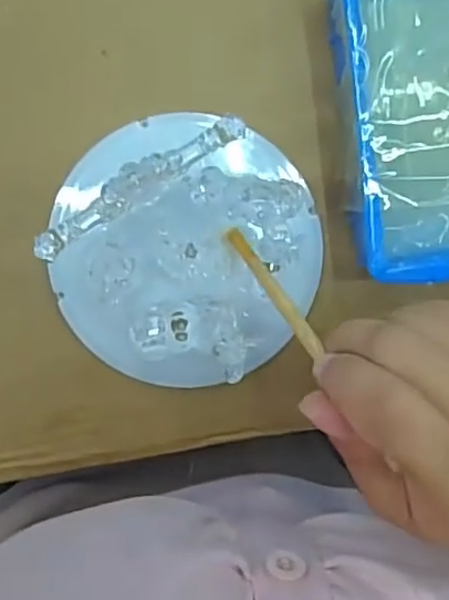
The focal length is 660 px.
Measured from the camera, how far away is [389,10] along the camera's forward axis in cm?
27.0

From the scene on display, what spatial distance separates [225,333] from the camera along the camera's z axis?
0.321 metres

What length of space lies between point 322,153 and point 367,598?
201 millimetres

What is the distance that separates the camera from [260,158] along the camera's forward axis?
1.016 feet

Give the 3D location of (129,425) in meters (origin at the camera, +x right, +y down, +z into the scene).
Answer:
(-0.048, 0.063, 0.335)

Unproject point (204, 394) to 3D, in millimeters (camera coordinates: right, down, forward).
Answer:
(-10, 47, 331)

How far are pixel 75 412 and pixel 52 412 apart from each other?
0.038 feet

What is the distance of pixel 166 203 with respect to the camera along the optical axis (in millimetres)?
302

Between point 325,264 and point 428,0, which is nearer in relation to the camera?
point 428,0

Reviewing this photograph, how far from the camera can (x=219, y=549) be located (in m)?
0.239

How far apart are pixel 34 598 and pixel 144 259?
0.149m

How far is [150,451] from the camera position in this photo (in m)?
0.340

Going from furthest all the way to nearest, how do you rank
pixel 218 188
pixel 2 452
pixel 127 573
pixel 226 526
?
1. pixel 2 452
2. pixel 218 188
3. pixel 226 526
4. pixel 127 573

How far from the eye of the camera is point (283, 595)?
0.765 ft

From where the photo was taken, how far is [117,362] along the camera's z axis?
0.321 meters

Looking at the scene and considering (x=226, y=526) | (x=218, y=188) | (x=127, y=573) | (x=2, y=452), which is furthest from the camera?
(x=2, y=452)

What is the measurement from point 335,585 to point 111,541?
3.21 inches

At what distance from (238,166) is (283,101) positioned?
0.158 ft

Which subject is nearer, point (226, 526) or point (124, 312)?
point (226, 526)

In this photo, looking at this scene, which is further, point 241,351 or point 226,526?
point 241,351

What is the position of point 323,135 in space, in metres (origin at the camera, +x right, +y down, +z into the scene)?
(0.050, -0.082, 0.326)

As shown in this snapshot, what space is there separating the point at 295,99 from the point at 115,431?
19.0 centimetres

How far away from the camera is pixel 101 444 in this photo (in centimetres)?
33.9
